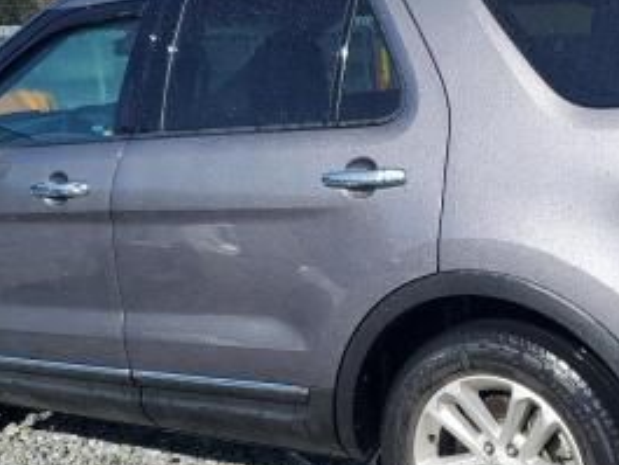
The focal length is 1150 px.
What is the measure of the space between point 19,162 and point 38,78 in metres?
0.36

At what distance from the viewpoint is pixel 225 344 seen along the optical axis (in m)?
3.62

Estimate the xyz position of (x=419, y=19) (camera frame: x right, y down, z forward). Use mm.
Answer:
(312, -600, 3262)

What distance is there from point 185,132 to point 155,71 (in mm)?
285

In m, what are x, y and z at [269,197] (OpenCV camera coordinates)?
(-0.11, -0.10, 3.44)

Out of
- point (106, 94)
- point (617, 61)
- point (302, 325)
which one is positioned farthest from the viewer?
point (106, 94)

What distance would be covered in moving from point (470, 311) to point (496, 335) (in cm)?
15

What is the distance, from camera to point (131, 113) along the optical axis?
3.96 meters

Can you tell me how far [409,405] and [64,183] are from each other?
149 centimetres

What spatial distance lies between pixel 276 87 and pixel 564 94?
3.25 feet

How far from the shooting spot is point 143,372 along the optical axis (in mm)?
3894

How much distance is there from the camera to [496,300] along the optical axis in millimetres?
3090

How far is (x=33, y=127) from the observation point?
14.4ft

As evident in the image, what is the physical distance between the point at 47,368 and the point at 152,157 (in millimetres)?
928

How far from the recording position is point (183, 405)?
12.6 ft

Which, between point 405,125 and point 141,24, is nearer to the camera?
point 405,125

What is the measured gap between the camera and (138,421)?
160 inches

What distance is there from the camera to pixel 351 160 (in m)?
3.29

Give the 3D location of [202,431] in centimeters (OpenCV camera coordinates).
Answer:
(-35, 66, 385)

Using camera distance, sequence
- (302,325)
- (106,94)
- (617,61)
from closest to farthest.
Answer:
(617,61) < (302,325) < (106,94)

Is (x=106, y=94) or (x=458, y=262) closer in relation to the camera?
(x=458, y=262)

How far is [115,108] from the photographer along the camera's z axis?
403 cm
